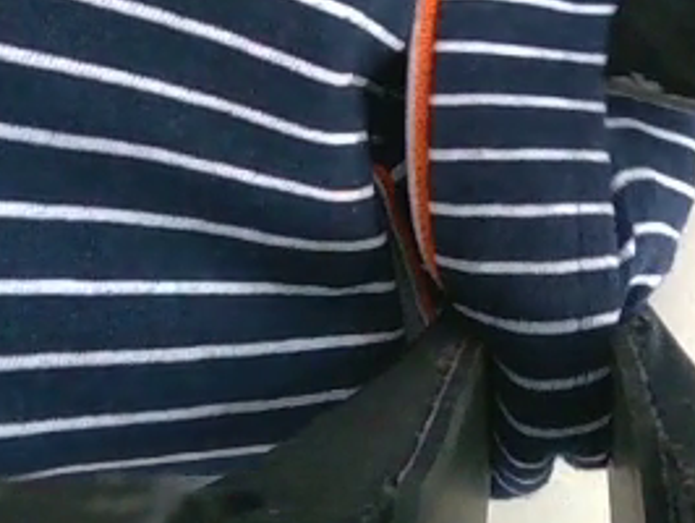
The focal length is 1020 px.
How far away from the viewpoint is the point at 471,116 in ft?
0.383

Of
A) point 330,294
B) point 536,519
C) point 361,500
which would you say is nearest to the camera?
point 361,500

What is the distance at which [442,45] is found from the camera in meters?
0.117

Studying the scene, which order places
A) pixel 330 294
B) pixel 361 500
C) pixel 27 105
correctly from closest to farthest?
pixel 361 500, pixel 27 105, pixel 330 294

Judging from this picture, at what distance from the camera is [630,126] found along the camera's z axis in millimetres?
129

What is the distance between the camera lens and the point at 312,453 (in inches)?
3.55

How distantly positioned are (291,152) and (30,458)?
0.041 metres

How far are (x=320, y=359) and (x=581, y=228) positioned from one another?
0.035 metres

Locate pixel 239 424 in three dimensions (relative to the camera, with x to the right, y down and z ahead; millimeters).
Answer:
(-12, 19, 123)

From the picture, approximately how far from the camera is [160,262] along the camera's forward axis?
0.114 meters

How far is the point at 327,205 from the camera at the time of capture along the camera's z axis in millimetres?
121

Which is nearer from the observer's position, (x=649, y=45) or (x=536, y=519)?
(x=649, y=45)

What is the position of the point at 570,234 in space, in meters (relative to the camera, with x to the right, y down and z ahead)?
(0.026, -0.003, 0.117)

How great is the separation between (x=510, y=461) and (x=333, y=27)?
59 mm

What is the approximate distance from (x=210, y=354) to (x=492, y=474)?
0.043 m

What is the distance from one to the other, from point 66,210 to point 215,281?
18 mm

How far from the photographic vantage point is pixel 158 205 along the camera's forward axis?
0.368 feet

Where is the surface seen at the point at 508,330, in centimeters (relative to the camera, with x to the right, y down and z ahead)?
(1.9, 0.8, 12.1)

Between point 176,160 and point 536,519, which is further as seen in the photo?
point 536,519

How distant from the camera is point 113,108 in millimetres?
107

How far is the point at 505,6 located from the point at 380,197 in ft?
0.092

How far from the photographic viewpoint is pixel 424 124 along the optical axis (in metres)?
0.118

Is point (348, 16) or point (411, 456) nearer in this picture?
point (411, 456)
